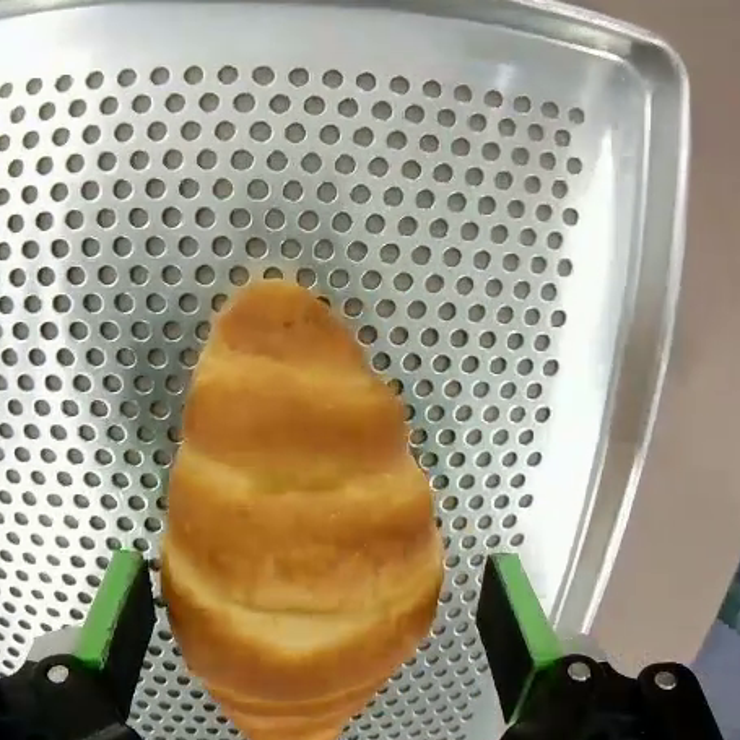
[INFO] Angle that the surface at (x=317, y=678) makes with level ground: 9°
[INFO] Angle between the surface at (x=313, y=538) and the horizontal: 19°
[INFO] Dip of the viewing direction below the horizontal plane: 71°
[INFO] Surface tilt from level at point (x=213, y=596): 34°
